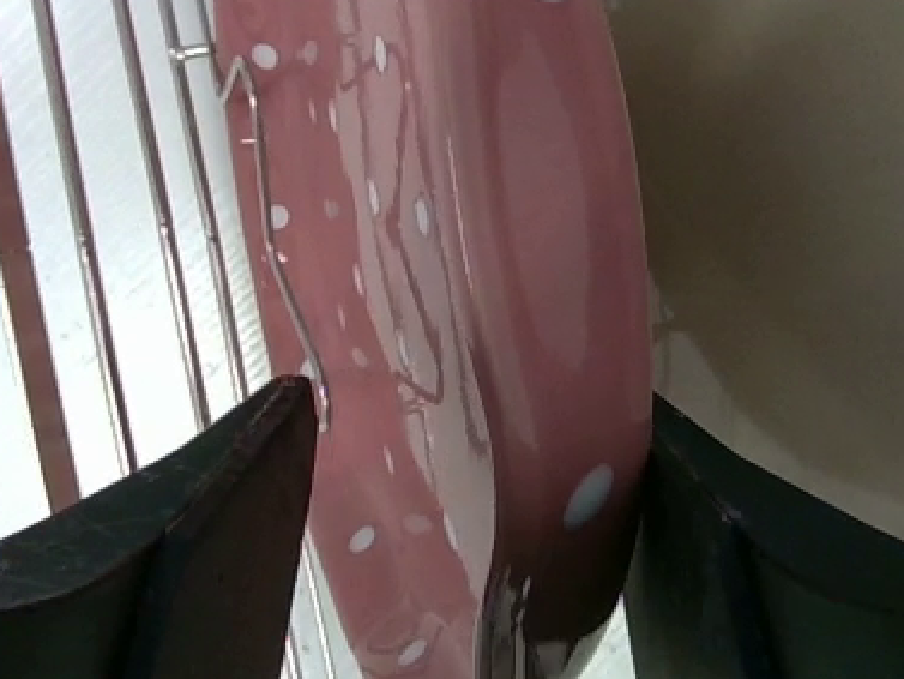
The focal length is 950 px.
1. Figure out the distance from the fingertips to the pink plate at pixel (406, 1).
approx. 6.9 centimeters
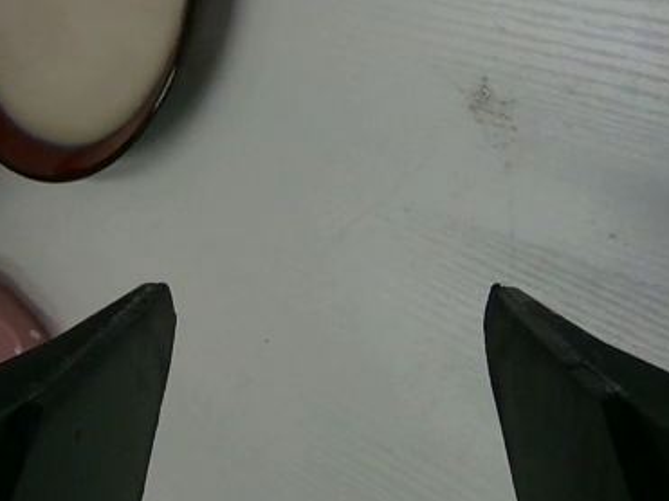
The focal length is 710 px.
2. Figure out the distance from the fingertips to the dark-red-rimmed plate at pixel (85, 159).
approx. 21.2 centimeters
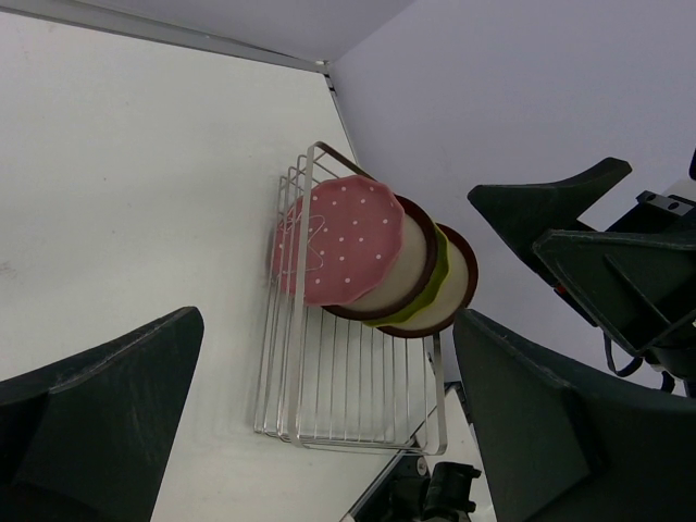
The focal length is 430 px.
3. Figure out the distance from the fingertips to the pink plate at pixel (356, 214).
approx. 43.7 centimeters
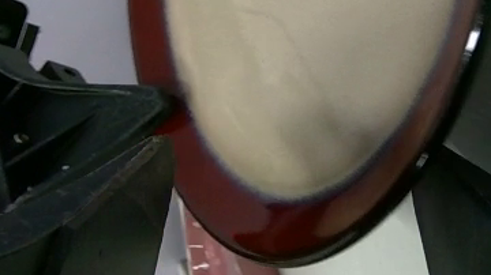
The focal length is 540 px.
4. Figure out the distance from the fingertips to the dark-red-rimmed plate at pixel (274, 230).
approx. 3.5 centimeters
